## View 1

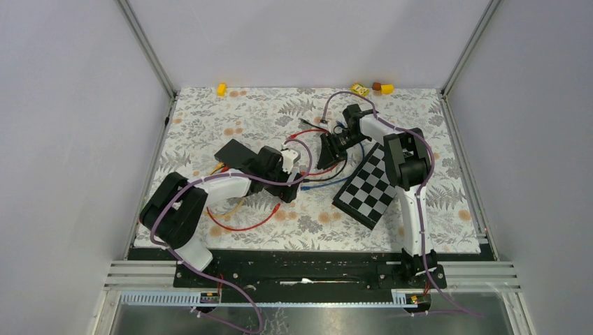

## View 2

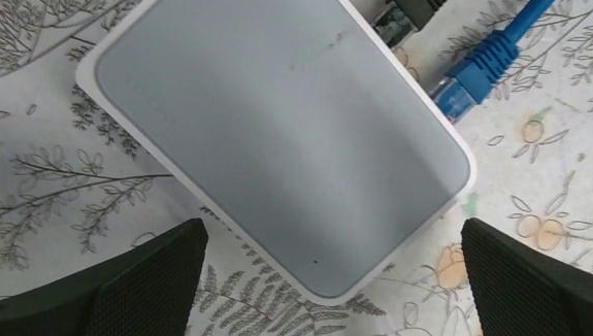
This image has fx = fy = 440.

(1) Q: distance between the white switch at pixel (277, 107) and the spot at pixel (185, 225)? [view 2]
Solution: 4.8 cm.
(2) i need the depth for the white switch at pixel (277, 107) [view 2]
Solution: 12.6 cm.
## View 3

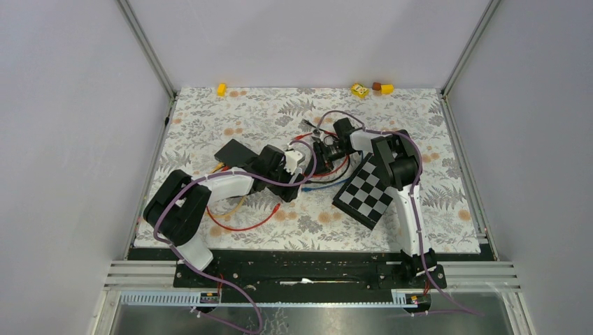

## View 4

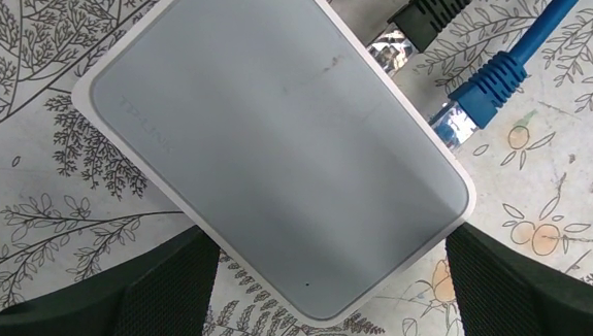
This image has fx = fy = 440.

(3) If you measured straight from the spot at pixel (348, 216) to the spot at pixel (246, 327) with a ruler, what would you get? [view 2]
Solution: 6.4 cm.
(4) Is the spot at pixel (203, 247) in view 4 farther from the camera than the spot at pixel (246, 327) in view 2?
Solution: No.
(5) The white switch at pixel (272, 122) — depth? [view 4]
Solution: 12.4 cm.
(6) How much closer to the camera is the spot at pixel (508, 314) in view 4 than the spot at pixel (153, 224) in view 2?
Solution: 6.5 cm.
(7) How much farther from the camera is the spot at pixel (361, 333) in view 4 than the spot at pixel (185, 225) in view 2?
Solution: 2.4 cm.
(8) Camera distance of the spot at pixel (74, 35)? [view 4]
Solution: 14.3 cm.
